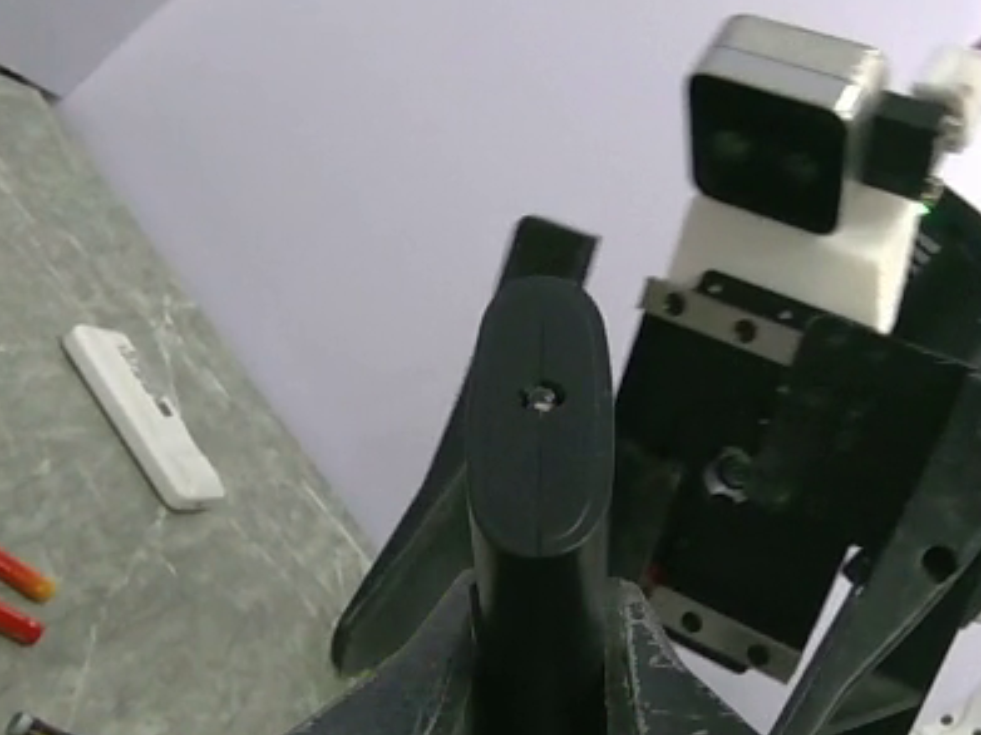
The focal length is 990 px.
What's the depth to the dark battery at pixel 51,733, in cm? 39.8 centimetres
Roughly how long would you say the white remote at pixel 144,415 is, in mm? 135 millimetres
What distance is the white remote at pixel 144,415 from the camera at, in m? 0.592 metres
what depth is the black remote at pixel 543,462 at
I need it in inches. 3.7 inches
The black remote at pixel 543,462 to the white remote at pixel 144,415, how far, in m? 0.567 metres
